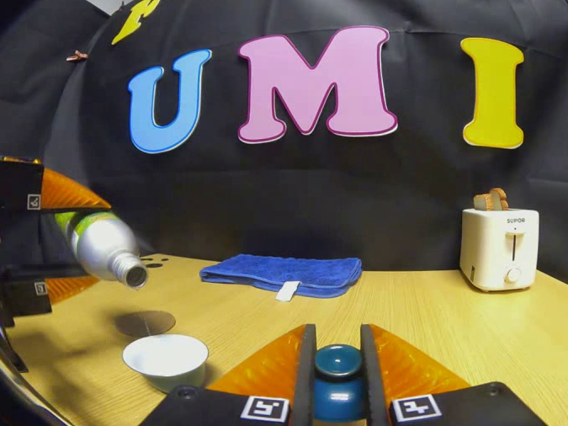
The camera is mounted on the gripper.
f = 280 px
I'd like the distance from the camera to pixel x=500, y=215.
About 325 mm

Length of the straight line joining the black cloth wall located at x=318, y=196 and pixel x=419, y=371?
About 557 mm

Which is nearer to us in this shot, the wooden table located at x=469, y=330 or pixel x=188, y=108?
The wooden table located at x=469, y=330

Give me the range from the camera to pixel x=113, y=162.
About 810 mm

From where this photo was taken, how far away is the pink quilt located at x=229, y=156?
Can't see any pink quilt

